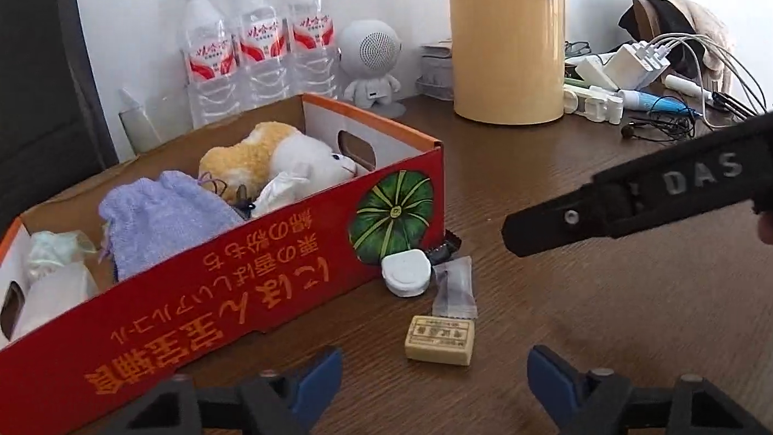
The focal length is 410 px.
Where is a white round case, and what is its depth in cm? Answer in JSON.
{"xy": [403, 274], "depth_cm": 23.5}
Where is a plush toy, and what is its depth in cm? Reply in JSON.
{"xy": [285, 159], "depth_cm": 30.6}
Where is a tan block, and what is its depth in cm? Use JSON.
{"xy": [439, 340], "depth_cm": 19.4}
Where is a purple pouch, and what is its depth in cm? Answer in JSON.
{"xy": [165, 220], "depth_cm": 22.9}
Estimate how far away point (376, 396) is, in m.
0.18
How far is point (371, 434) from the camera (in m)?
0.17
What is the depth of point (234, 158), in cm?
31.0
